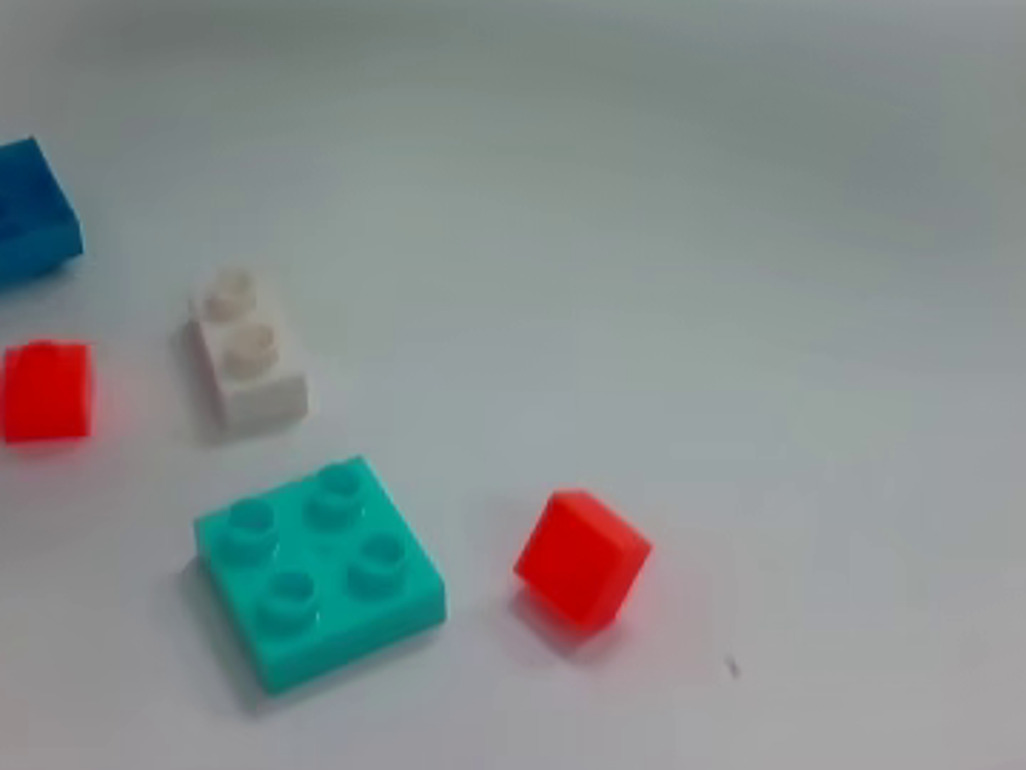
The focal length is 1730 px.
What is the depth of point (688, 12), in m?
0.416
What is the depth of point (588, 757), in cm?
26.2
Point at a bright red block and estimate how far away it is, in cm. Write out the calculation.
Location: (579, 563)
Edges: (553, 615), (607, 508)
Span in pixels = sqrt((607 - 553)^2 + (615 - 508)^2) = 120 px
Real span: about 1.9 cm
Distance from the camera = focal length * real span / span in pixels = 1730 * 1.9 / 120 = 27.4 cm
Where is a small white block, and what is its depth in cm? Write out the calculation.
Location: (252, 349)
Edges: (207, 358), (290, 335)
Span in pixels = sqrt((290 - 207)^2 + (358 - 335)^2) = 86 px
Real span: about 1.6 cm
Distance from the camera = focal length * real span / span in pixels = 1730 * 1.6 / 86 = 32.2 cm
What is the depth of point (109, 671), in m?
0.278
